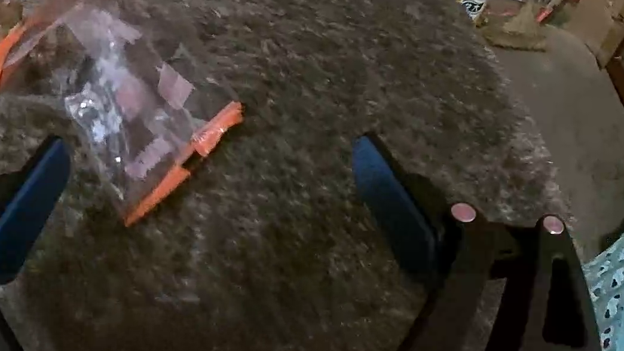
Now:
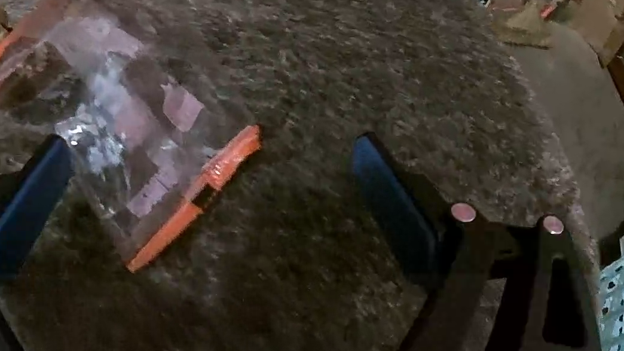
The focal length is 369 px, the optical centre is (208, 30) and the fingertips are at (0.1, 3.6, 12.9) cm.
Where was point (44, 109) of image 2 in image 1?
[55, 87]
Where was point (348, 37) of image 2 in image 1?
[326, 29]
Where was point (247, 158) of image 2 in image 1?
[229, 128]
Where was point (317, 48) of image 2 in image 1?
[297, 38]
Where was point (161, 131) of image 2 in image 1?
[156, 105]
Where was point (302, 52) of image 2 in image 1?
[283, 42]
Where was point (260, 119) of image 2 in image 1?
[243, 98]
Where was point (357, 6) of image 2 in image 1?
[336, 2]
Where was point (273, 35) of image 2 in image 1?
[257, 28]
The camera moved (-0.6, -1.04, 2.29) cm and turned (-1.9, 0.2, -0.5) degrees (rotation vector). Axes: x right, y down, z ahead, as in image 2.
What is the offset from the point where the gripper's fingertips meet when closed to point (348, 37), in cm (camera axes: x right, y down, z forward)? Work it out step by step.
Match in image 1: (326, 29)
Lens distortion: too large to triangulate
Depth ≈ 18.1 cm
Right of the camera ≈ 7.2 cm
Down from the camera ≈ 0.3 cm
From the fingertips = (right, down, depth) − fingertips = (7.2, 0.3, 18.1) − (0.1, 3.6, 12.9) = (7.1, -3.3, 5.2) cm
Between the fingers? no
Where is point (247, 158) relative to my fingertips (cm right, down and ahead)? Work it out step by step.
Match in image 1: (229, 128)
Lens distortion: small
Without the rotation = (229, 128) rotated by (1.9, -0.2, 0.5) degrees = (227, 115)
Disparity in y = 115 − 158 = -43 px
Pixels from centre = 115 − 30 = 85 px
Depth = (focal length × move down − pixels from centre × move ahead) / disparity = (369 × (-1.04) − 85 × 2.29) / (-43) = (-383.76 − 194.65) / (-43) = -578.41 / (-43) = 13.5 cm
Right of the camera ≈ 1.5 cm
Down from the camera ≈ 4.9 cm
From the fingertips = (right, down, depth) − fingertips = (1.5, 4.9, 13.5) − (0.1, 3.6, 12.9) = (1.4, 1.3, 0.6) cm
Between the fingers? maybe
